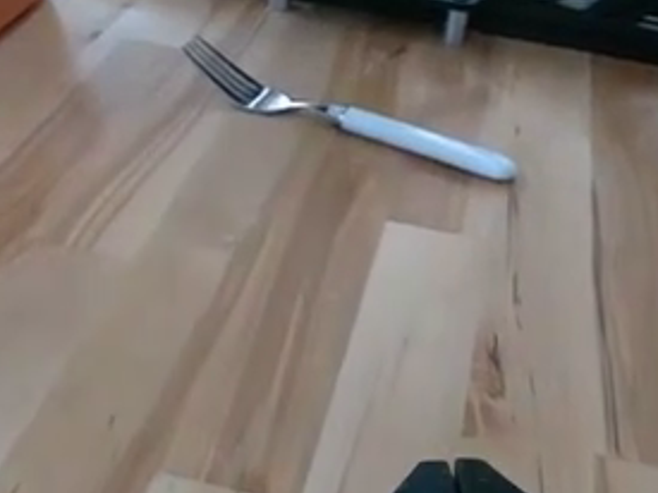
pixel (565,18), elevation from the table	17 millimeters.
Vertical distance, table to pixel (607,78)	0 millimeters.
